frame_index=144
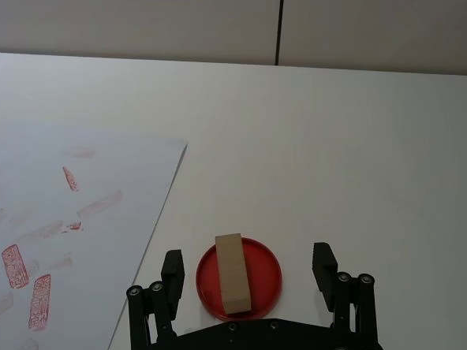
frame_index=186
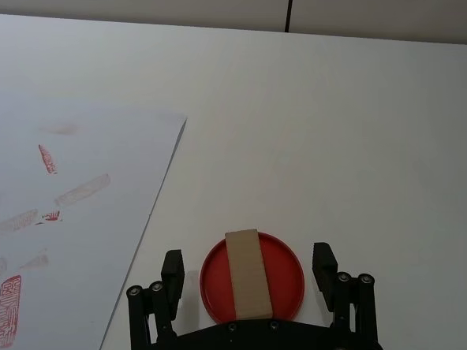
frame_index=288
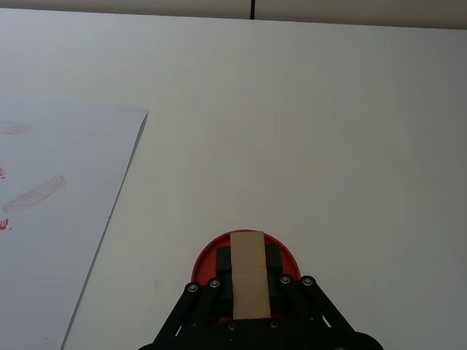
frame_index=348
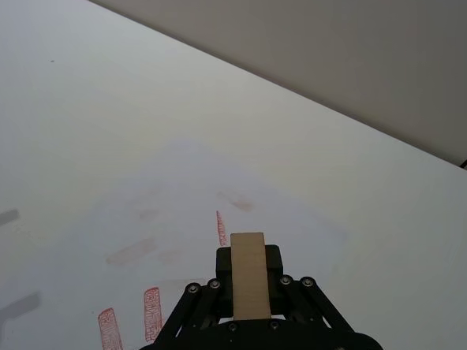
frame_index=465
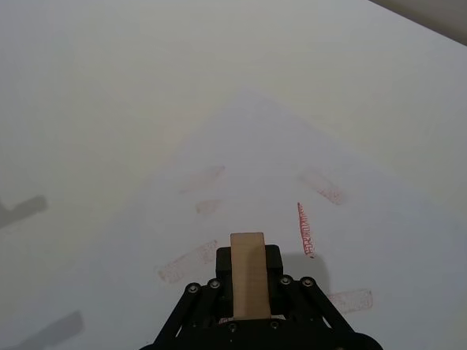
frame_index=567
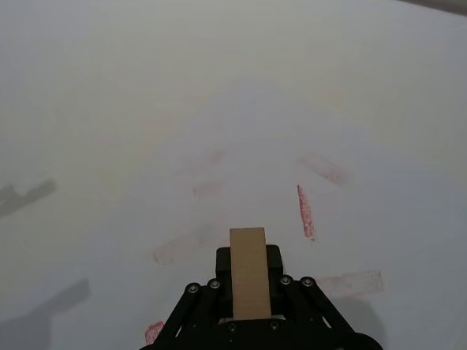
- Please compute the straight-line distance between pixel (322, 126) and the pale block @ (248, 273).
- around 129 mm
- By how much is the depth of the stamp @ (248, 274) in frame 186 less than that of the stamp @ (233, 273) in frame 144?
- 43 mm
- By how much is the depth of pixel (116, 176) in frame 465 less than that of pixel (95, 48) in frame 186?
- 116 mm
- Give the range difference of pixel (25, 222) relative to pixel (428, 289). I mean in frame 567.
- around 57 mm
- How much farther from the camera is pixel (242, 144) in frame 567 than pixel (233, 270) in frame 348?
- 80 mm
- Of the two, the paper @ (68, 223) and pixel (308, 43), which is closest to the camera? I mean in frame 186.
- the paper @ (68, 223)
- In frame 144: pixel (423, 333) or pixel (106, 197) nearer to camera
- pixel (423, 333)
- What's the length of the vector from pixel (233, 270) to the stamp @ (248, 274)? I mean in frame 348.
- around 8 mm
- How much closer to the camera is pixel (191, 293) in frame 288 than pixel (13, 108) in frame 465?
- 102 mm
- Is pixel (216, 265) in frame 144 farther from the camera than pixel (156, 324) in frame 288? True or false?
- true
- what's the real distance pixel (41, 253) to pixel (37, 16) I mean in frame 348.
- around 386 mm
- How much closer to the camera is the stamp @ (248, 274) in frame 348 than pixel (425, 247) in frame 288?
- 49 mm
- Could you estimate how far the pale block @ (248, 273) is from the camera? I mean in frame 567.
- around 149 mm
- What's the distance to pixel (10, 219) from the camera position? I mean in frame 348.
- around 274 mm
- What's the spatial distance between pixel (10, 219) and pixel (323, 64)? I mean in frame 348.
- around 354 mm
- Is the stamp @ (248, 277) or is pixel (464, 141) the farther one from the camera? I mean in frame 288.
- pixel (464, 141)
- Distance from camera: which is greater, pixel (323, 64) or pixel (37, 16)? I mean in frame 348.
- pixel (37, 16)
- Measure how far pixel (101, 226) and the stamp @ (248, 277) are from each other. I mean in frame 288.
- around 108 mm
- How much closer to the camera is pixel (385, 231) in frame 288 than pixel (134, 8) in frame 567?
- 127 mm
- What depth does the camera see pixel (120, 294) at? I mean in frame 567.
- around 194 mm
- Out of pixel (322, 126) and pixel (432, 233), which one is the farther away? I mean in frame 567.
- pixel (322, 126)
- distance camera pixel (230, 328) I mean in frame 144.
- around 112 mm
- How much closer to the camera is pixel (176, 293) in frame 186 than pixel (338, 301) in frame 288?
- 28 mm
